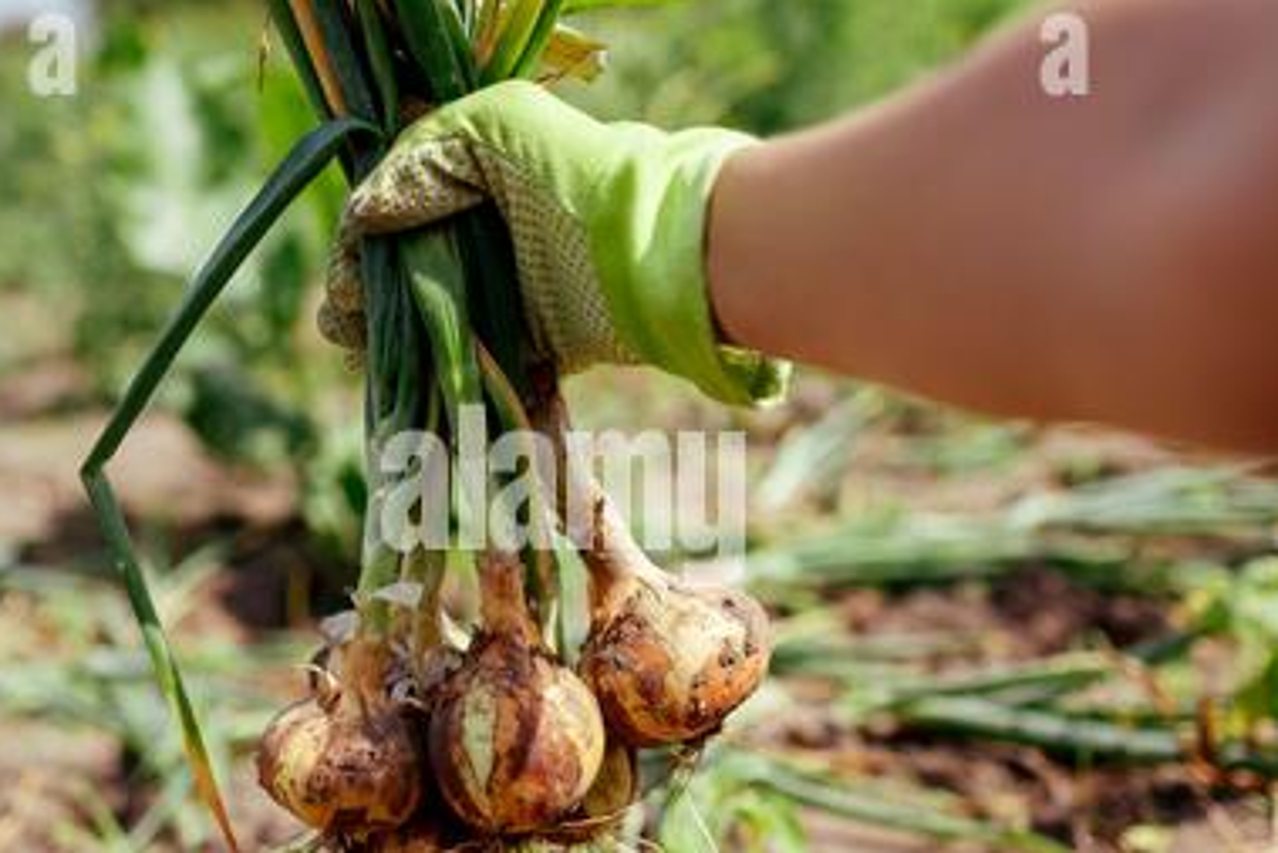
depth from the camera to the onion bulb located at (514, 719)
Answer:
83.2 centimeters
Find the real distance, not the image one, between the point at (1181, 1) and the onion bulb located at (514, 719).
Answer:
31.5 centimeters
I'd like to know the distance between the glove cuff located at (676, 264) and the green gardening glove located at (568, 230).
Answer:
5.9 centimeters
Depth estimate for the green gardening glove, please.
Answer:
85.2 centimeters
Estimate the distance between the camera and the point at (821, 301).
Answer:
75.8 centimeters
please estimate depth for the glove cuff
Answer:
80.7 centimeters
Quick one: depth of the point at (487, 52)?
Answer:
89.8 centimeters
